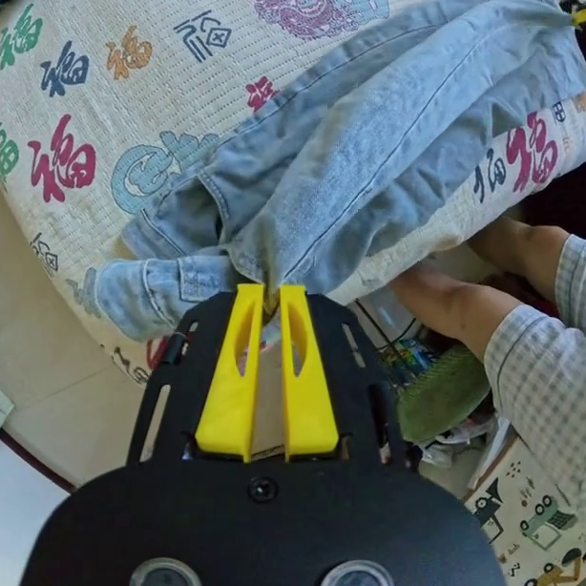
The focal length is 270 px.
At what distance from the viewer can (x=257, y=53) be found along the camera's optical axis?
0.767 feet

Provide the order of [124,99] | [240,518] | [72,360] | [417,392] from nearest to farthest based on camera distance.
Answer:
[240,518], [124,99], [417,392], [72,360]

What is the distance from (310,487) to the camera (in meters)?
0.049

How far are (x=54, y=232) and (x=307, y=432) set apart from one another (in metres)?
0.422

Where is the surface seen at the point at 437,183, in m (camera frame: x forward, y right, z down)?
(0.293, 0.184, -0.133)

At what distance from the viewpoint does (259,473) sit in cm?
5.1

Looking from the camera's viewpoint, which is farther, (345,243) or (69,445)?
(69,445)

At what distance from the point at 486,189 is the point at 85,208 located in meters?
0.589

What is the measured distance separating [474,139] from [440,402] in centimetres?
56.4

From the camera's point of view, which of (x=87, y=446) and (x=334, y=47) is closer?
(x=334, y=47)

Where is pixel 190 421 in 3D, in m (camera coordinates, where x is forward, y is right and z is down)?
(0.064, -0.027, 0.035)

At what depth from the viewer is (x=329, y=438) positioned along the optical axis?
0.064 meters

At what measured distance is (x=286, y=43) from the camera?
9.16 inches

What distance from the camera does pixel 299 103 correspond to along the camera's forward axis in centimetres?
25.6

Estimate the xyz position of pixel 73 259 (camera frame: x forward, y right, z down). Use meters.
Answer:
(0.299, -0.312, -0.045)

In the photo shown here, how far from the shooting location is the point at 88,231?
291 mm

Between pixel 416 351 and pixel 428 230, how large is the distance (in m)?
0.809

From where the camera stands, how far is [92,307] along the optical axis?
33.1 centimetres

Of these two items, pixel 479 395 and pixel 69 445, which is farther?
pixel 69 445

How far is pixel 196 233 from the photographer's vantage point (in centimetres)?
29.7

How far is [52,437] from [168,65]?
2054 mm

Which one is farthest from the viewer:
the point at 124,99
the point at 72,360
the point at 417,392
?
the point at 72,360

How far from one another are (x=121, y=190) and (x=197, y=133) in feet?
0.405
